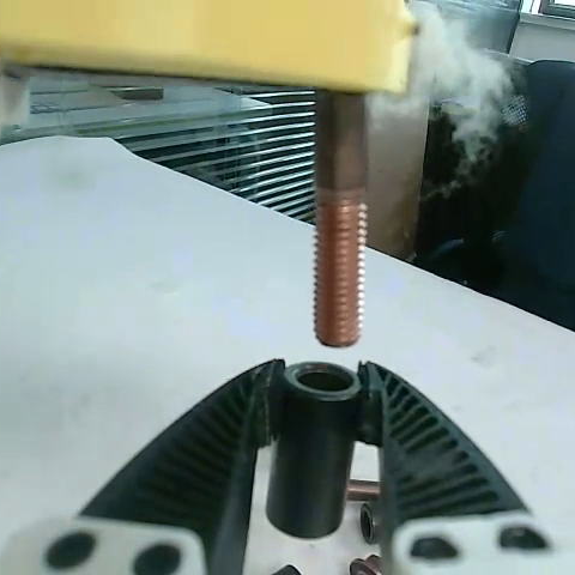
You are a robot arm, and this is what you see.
1. In the real world, how wide is the black sleeve in meters? Roughly is fine.
I'd estimate 0.02 metres.
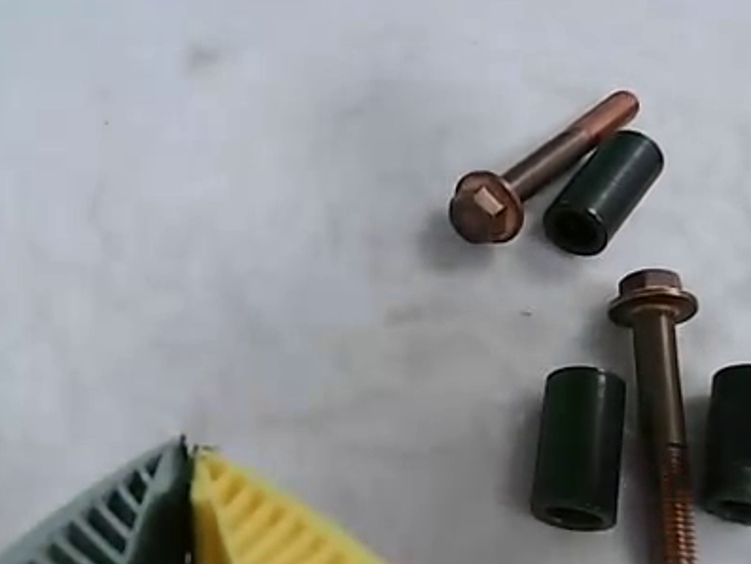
2. In the real world, how wide is the sleeve in meters? Roughly is fine.
I'd estimate 0.02 metres.
